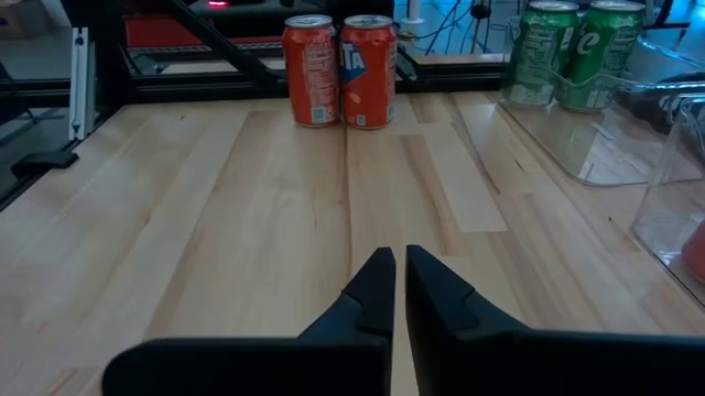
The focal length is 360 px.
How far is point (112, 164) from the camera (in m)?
0.402
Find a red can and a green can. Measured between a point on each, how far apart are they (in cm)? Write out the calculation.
Red can: at (310, 32), depth ≈ 38.9 cm
Green can: at (613, 21), depth ≈ 40.2 cm
Gap across the image ≈ 34.4 cm
Depth gap = 40.2 − 38.9 = 1.3 cm
Distance = √(gap across the image² + depth gap²) = √(34.4² + 1.3²) = 34.4 cm
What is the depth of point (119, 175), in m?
0.385
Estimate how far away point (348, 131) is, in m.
0.453
